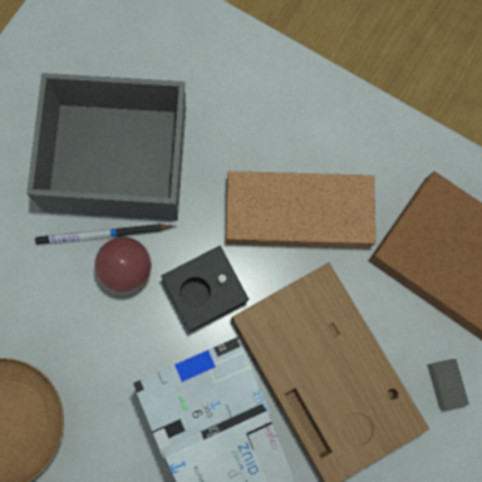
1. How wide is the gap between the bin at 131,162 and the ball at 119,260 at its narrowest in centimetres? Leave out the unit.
2.7
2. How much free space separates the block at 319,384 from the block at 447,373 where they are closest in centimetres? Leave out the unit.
2.6
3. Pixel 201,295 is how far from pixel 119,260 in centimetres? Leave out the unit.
9.7
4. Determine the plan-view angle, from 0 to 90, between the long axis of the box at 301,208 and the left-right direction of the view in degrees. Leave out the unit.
1
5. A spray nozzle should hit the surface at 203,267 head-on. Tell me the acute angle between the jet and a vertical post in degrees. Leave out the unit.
0
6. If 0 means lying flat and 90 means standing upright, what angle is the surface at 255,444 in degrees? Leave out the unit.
25
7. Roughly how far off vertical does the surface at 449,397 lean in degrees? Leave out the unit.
89
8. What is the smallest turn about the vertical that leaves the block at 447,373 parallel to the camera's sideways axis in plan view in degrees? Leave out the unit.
77
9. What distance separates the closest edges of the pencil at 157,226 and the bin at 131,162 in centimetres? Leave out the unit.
0.5
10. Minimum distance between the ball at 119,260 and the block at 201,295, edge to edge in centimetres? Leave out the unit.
1.1
